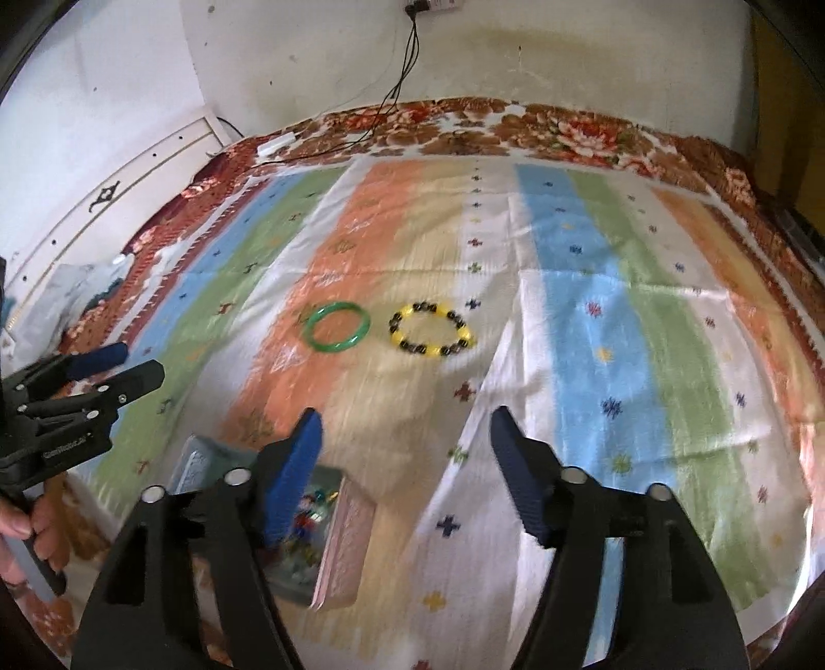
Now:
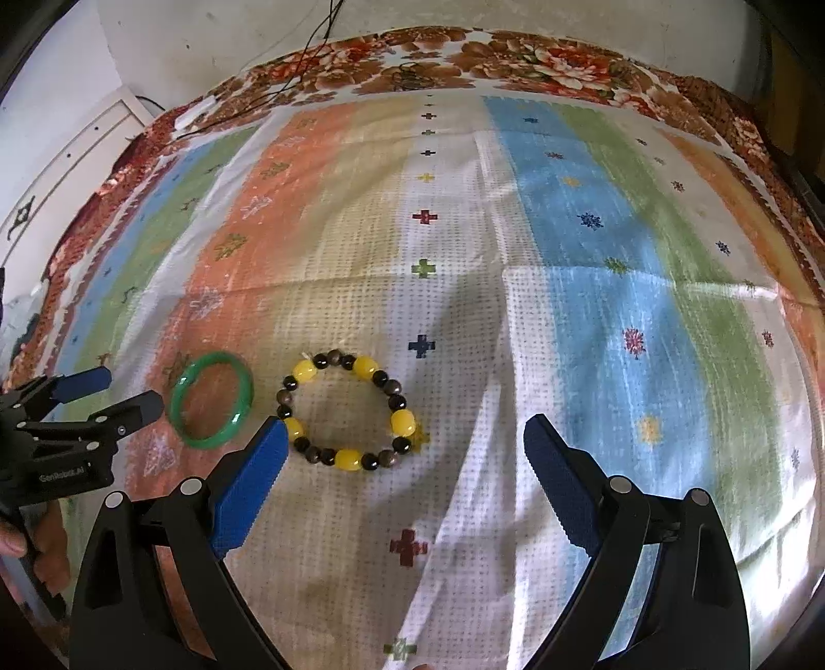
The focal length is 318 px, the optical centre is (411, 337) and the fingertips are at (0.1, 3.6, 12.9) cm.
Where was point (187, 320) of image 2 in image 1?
[313, 286]
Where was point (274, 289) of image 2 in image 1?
[382, 273]
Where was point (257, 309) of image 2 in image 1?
[370, 282]
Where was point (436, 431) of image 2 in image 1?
[481, 338]
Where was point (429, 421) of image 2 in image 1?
[477, 334]
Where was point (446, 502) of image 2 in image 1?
[486, 370]
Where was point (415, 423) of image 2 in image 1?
[469, 334]
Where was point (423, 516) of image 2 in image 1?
[473, 376]
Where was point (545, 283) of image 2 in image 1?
[542, 277]
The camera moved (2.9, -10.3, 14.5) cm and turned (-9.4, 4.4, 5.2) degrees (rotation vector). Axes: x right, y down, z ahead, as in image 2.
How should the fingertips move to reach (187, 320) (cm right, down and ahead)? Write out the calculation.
In image 1: (313, 286)
Lens distortion: too large to triangulate
Depth: about 22.5 cm
Right of the camera: about -19.3 cm
Down from the camera: about -1.4 cm
From the fingertips = (right, down, depth) - fingertips = (-19.3, -1.4, 22.5) - (0.1, 3.6, 12.9) = (-19.4, -5.0, 9.6) cm
Between the fingers? no
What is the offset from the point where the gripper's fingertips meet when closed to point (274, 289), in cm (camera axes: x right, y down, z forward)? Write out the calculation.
In image 1: (382, 273)
Lens distortion: too large to triangulate
Depth: about 22.7 cm
Right of the camera: about -10.6 cm
Down from the camera: about -3.7 cm
From the fingertips = (right, down, depth) - fingertips = (-10.6, -3.7, 22.7) - (0.1, 3.6, 12.9) = (-10.7, -7.3, 9.8) cm
Between the fingers? no
